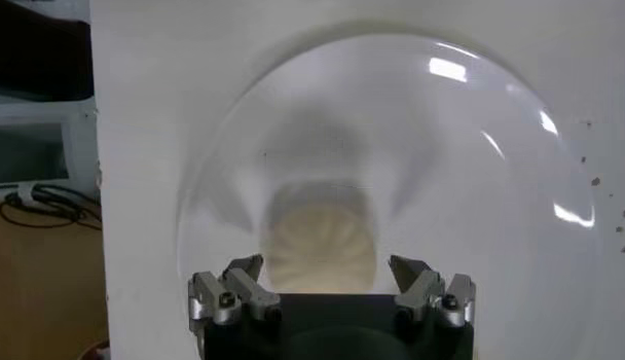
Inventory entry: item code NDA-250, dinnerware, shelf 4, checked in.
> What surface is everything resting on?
The plate rests on a white tabletop with a few small dark marks.
> Estimate the real-world distance between the bun at pixel x=318, y=240 and the surface at x=61, y=259. Report lengths in cm.
96.0
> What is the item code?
The item code is NDA-250.
> Let me know the depth of the bun at pixel x=318, y=240. Report lengths in cm.
25.8
> Farther one, the surface at x=171, y=326 or the surface at x=61, y=259?
surface at x=61, y=259
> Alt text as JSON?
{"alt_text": "A gripper's two jaws over a pale, round bun on a shiny white plate, seen from above"}
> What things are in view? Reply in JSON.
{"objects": ["white plate", "pale round bun", "gripper jaws", "white tabletop", "black cables", "black object at the top left"]}
